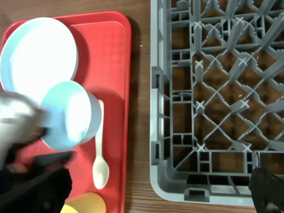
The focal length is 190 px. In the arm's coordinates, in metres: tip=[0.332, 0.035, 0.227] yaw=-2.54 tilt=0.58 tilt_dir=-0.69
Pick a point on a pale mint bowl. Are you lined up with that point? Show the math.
Pale mint bowl: at (69, 115)
Going straight down, the gripper lands at: (183, 144)
Offset right in the picture ~ -0.221 m
Offset up in the picture ~ 0.050 m
Picture right, in the arm's axes = (cos(yaw), sin(yaw)) = (cos(-2.54), sin(-2.54)) = (-0.824, -0.566)
Picture up, in the arm's axes = (-sin(yaw), cos(yaw)) = (0.566, -0.824)
Move = offset right * picture right + offset up * picture up = -0.221 * (-0.824, -0.566) + 0.050 * (0.566, -0.824) = (0.210, 0.084) m
New position = tip + move = (0.332, 0.035) + (0.210, 0.084) = (0.542, 0.119) m
Distance to move = sqrt(0.210**2 + 0.084**2) = 0.226 m
Lined up (within 0.02 m)? 0.226 >= 0.02, so no
